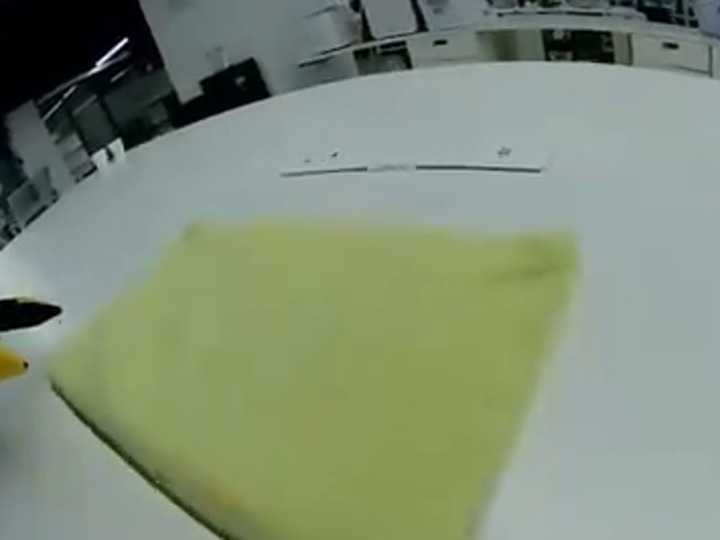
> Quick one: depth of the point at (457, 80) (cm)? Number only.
72.7
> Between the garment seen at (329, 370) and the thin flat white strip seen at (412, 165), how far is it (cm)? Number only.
26.3
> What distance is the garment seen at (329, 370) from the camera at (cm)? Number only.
20.8
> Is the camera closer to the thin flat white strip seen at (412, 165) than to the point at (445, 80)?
Yes
